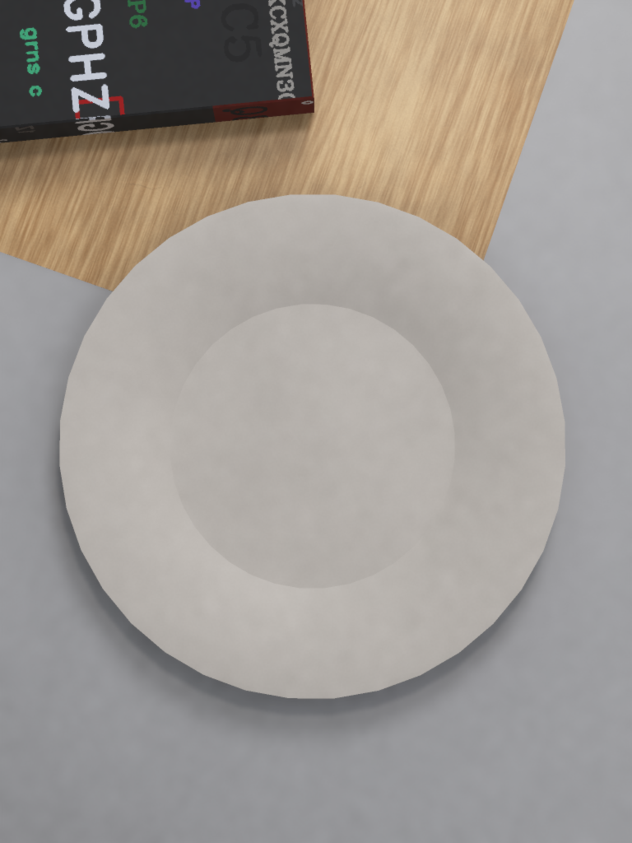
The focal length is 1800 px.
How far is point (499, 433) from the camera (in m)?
0.743
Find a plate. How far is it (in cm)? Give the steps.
Location: (312, 446)
Opposite edges: (60, 446), (564, 446)
Apparent size = 564 - 60 = 504 px
Actual size: about 20.7 cm
Distance from the camera = focal length * actual size / apparent size = 1800 * 20.7 / 504 = 73.9 cm
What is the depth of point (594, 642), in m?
0.745
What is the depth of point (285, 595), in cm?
74.1
